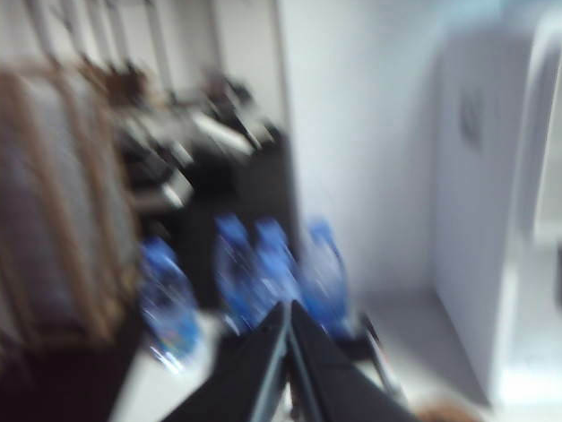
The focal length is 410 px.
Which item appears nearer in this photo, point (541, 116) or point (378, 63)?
point (541, 116)

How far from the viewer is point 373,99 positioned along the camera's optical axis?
22.34 inches

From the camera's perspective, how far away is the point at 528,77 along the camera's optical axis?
13.27 inches

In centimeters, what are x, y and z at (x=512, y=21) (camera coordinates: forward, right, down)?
(40.1, 22.8, -18.7)

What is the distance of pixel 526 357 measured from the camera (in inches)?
18.98

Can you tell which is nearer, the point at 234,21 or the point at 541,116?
the point at 541,116

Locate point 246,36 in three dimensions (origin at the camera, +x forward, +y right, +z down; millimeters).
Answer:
(3580, -305, -1527)

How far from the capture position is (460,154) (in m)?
0.513

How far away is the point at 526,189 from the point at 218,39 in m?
3.636

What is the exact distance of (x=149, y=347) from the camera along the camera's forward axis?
648 millimetres

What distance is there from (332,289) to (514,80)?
34.8 centimetres

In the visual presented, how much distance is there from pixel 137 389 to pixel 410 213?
47.2 centimetres

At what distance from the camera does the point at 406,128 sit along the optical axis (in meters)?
0.581

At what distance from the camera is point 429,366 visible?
21.66 inches

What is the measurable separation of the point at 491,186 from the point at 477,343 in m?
0.200

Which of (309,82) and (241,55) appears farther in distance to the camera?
(241,55)

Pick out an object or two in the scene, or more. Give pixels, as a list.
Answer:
- blue-capped bottles [262, 267]

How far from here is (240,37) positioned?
11.763 feet
